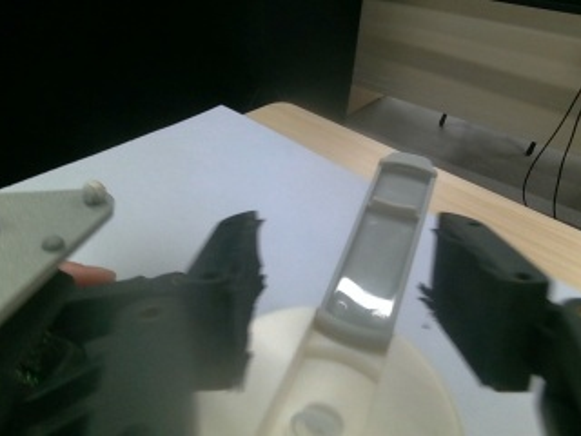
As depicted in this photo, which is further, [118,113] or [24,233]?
[118,113]

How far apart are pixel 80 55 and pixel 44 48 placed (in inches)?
2.11

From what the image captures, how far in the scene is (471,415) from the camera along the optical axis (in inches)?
8.34

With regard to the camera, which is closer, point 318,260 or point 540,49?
point 318,260

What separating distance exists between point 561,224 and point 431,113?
1.695m

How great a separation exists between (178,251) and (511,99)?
1288 millimetres

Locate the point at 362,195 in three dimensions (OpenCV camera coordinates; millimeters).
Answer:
(67, -21, 366)

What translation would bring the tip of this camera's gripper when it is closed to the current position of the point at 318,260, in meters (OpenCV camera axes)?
(0.007, 0.027, 0.193)

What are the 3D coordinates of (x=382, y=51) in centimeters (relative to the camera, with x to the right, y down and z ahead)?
(34.0, -61.3, 143.6)

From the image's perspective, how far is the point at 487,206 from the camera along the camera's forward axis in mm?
384

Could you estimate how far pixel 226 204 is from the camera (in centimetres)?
36.1

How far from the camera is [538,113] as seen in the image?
1.206 m

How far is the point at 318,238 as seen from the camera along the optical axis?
32.3 cm

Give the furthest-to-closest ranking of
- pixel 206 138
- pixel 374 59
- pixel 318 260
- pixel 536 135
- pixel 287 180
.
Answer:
pixel 374 59, pixel 536 135, pixel 206 138, pixel 287 180, pixel 318 260

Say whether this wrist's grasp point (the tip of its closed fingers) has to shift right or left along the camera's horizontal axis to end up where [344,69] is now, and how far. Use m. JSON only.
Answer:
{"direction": "right", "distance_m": 0.163}

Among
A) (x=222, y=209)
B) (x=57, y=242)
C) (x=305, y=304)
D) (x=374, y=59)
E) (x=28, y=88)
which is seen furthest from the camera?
(x=374, y=59)

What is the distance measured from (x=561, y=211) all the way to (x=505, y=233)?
1.253 m

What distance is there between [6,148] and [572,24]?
1.355 meters

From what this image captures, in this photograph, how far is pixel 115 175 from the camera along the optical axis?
1.318 feet

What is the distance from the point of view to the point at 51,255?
0.285 ft

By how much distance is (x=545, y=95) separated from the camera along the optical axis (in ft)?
3.834

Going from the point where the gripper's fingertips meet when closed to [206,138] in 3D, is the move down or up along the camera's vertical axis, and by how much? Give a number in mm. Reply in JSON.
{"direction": "up", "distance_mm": 96}

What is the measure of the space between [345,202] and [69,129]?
1.828 feet

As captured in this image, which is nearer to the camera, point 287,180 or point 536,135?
point 287,180

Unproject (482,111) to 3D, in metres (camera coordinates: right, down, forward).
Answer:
(0.661, -0.366, 1.320)

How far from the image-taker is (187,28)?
779 mm

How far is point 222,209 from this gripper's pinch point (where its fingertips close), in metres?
0.255
